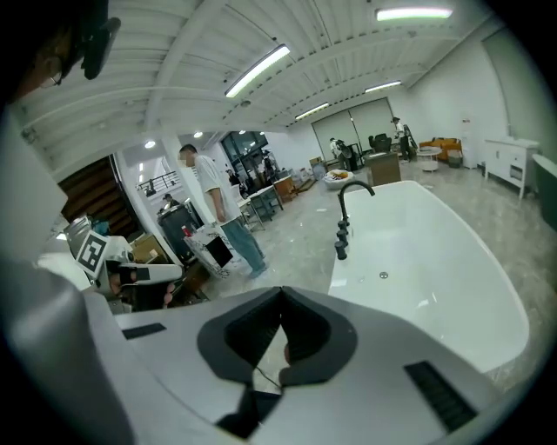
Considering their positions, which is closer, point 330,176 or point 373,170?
point 373,170

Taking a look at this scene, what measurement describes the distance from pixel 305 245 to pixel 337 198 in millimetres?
1634

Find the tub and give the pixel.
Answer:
(436, 262)

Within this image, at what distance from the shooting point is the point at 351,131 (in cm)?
425.4

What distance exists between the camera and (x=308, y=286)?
118.6 cm

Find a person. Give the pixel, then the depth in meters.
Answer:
(218, 209), 1.248 meters

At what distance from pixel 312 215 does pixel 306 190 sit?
7.728 ft

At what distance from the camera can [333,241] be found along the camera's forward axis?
5.312 feet

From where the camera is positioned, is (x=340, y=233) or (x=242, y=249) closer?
(x=340, y=233)

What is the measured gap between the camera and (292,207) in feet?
11.81

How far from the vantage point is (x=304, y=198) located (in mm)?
3897

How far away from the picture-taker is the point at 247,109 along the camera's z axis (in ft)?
8.67

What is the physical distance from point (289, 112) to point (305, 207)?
349.7 cm

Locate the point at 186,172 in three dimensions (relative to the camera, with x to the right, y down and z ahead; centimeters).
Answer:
(-170.0, -92.7, 196.7)

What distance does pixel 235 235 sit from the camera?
1.45 m

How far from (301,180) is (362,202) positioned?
4904 mm

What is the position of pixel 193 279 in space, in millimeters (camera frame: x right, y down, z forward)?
(-1438, 903, 1824)

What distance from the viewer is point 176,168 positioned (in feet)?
6.03
